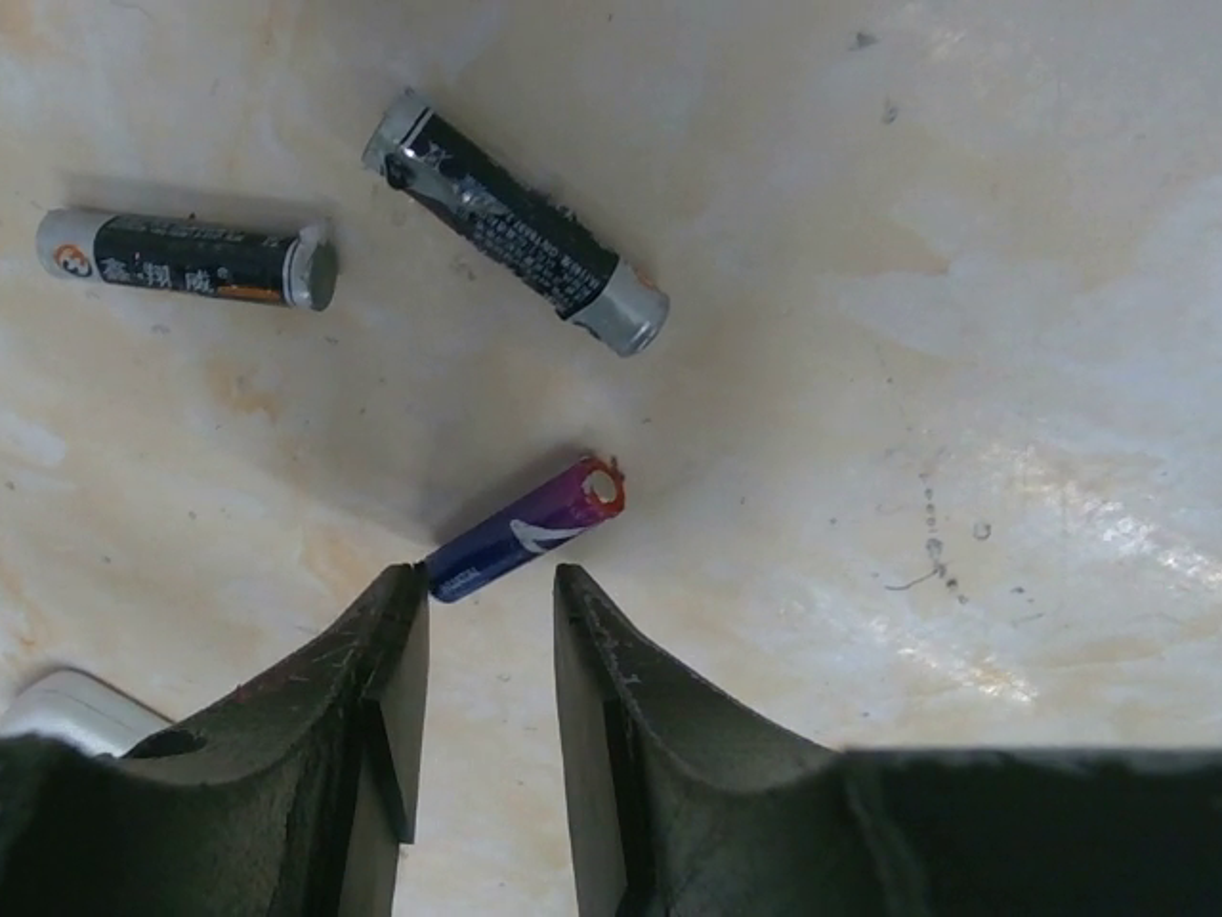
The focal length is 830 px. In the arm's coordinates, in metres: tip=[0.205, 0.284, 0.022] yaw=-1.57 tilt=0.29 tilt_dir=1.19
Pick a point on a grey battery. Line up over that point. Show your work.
Grey battery: pixel (432, 163)
Going straight down, the gripper lands at: (486, 577)
Error right in the picture ≈ -0.006 m
Error up in the picture ≈ 0.076 m
Picture right, in the arm's axes = (cos(yaw), sin(yaw)) = (cos(-1.57), sin(-1.57)) = (0.001, -1.000)
Picture up, in the arm's axes = (-sin(yaw), cos(yaw)) = (1.000, 0.001)
Move = error right · picture right + error up · picture up = -0.006 · (0.001, -1.000) + 0.076 · (1.000, 0.001) = (0.076, 0.006) m
New position = tip + move = (0.205, 0.284) + (0.076, 0.006) = (0.281, 0.290) m
Length of the move = √(0.076² + 0.006²) = 0.076 m
Lined up before moving (within 0.02 m)? 0.076 ≥ 0.02, so no
